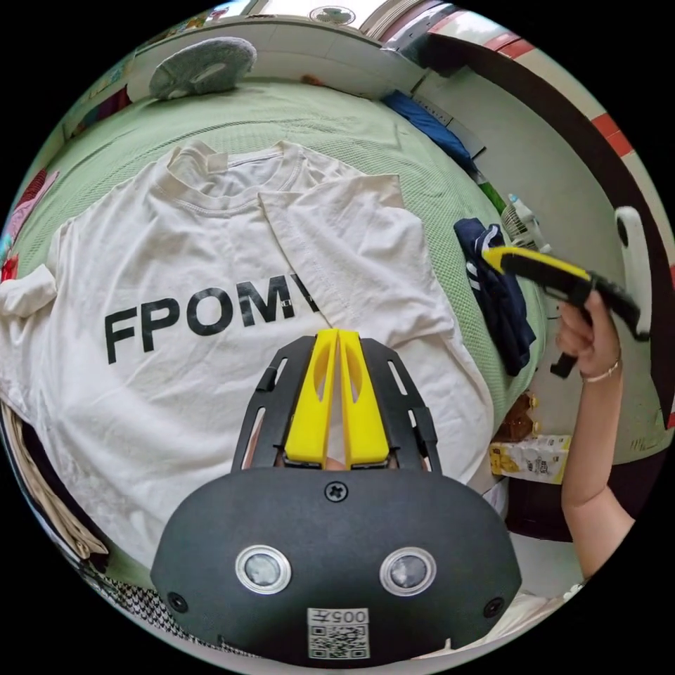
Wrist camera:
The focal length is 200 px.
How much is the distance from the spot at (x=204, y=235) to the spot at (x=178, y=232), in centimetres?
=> 3.0 cm.
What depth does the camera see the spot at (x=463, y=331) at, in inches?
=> 9.9 in.
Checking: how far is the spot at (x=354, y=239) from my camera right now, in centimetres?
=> 21.3 cm.
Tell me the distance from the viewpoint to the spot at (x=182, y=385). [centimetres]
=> 12.5 cm.
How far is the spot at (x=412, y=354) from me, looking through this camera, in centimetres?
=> 21.0 cm.
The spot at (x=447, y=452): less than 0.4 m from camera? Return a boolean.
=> True
